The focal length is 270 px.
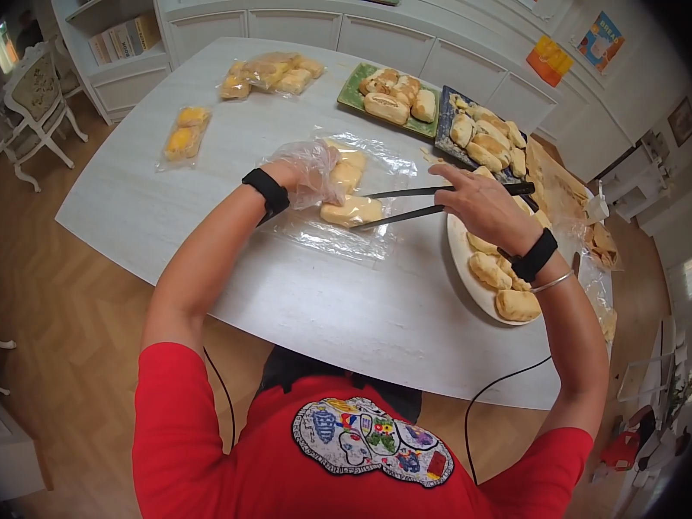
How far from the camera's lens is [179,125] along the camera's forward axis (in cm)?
41.3

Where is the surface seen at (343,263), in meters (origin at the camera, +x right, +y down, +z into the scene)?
(-0.005, 0.006, 0.412)

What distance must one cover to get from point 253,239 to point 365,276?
18.3cm

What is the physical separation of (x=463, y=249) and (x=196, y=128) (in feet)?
1.855

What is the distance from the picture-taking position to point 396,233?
0.444m

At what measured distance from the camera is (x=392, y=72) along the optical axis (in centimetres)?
55.1

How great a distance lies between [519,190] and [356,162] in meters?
0.277

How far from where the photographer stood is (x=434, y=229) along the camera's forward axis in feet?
1.515

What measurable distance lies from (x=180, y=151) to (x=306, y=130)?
25.3cm

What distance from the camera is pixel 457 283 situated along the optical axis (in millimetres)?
442

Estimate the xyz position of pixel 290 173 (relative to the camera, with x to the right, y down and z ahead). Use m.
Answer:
(-0.066, -0.104, 0.304)

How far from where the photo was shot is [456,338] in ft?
1.347

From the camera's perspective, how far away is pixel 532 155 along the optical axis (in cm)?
60.6

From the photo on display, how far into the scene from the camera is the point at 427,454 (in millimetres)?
216

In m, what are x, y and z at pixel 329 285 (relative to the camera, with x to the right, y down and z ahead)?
(-0.025, 0.039, 0.399)

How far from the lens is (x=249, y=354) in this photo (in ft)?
3.201

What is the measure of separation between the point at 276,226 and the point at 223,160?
173 millimetres

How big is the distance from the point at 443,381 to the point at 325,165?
37.9cm
